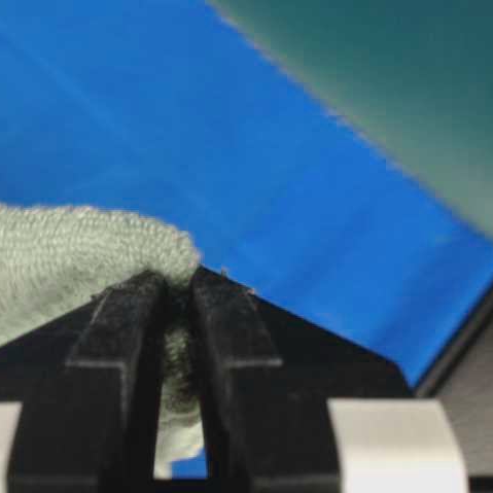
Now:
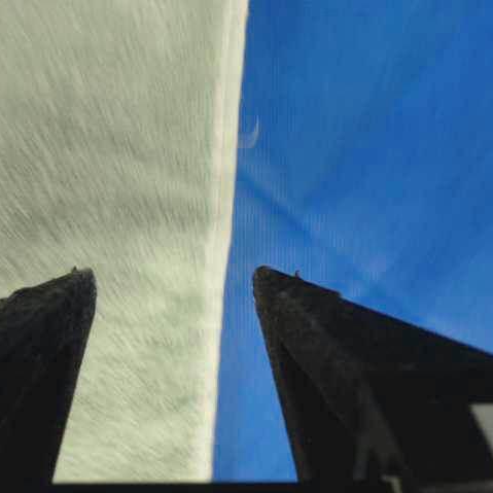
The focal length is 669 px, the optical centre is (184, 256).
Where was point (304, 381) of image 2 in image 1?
on the gripper
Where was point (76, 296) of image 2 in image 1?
on the gripper
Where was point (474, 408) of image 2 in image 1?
on the gripper
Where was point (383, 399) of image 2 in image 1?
on the gripper
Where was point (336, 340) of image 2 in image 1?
on the gripper
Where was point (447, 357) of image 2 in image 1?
on the gripper
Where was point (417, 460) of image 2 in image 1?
on the gripper
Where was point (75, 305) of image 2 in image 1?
on the gripper
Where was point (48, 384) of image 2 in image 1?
on the gripper
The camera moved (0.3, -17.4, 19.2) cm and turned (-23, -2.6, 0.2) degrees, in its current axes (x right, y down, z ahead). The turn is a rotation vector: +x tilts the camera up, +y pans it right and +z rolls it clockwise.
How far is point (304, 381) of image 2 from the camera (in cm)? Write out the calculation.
In image 1: it moves with the camera, so can't triangulate
Estimated depth: about 12.8 cm
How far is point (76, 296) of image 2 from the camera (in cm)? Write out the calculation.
In image 1: it moves with the camera, so can't triangulate
Estimated depth: about 13.3 cm
